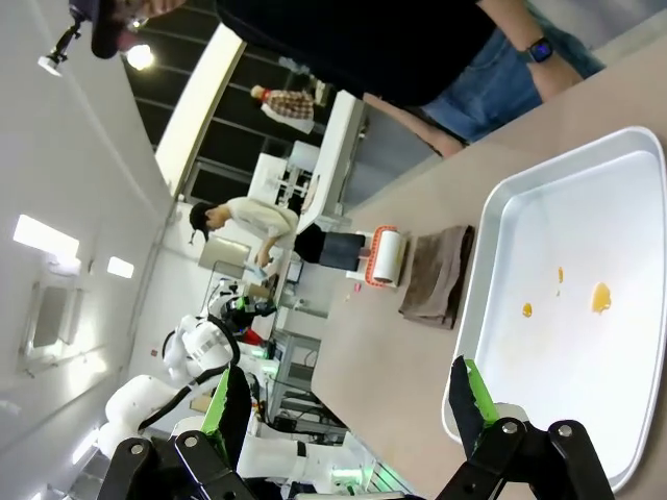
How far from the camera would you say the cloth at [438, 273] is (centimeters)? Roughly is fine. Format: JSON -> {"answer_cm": 64}
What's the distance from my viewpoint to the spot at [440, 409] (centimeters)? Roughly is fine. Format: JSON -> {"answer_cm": 52}
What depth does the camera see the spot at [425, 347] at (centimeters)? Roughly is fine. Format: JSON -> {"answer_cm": 62}
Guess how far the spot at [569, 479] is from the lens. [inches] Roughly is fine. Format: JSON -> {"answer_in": 3}
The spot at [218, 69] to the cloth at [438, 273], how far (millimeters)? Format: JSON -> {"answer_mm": 5873}
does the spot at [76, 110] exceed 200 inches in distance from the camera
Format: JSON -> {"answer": false}
